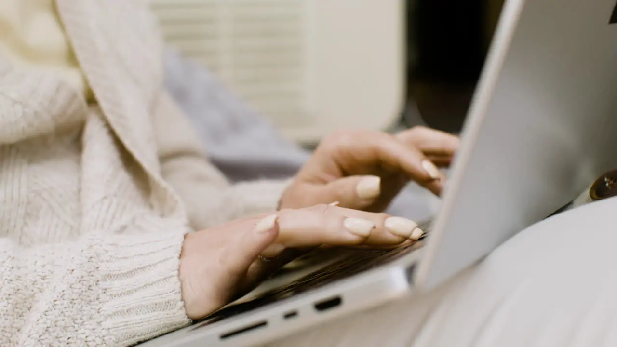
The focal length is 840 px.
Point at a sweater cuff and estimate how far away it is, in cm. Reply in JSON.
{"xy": [142, 284], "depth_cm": 58.9}
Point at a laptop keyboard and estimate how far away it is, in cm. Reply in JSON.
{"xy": [321, 278], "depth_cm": 52.9}
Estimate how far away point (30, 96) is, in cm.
67.1
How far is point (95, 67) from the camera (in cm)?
75.2
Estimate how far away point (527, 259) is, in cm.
50.9
